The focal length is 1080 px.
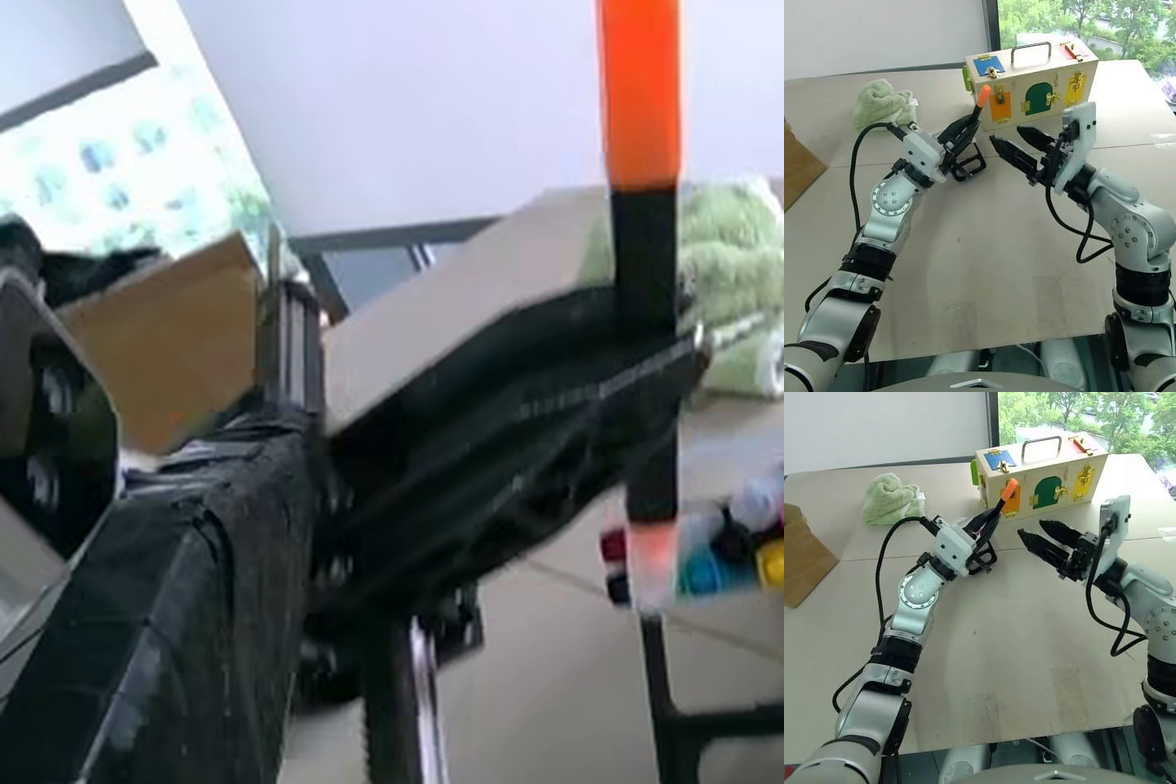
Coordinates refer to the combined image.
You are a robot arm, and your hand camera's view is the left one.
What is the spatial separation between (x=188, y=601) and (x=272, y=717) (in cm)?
2.1

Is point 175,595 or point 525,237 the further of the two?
point 525,237

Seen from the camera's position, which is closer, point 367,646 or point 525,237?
point 367,646

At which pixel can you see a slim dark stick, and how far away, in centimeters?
[646,234], 15.3 centimeters

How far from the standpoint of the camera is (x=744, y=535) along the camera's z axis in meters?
0.25

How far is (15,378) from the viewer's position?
171mm

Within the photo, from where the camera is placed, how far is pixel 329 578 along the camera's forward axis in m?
0.18

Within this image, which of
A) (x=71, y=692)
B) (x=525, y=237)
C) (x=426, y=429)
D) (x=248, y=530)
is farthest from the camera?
(x=525, y=237)

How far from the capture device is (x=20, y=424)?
16.8cm

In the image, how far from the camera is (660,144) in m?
0.14

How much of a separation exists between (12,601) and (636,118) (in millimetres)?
117

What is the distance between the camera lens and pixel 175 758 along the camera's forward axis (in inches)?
2.63

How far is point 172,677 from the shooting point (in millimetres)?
67

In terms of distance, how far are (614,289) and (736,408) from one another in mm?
325

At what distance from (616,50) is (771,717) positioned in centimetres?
19.3

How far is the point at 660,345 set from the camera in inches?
6.39

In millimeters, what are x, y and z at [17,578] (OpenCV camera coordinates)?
(-55, 28, 166)

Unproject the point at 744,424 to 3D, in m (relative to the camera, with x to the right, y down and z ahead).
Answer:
(0.155, 0.014, 0.455)
